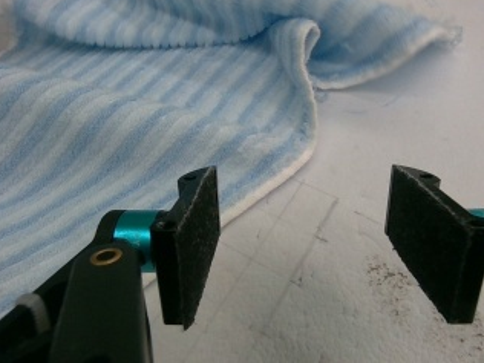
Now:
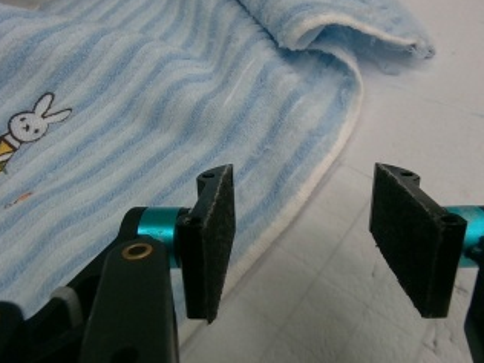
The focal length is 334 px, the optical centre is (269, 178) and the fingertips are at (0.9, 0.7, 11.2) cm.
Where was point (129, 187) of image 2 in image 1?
[63, 206]
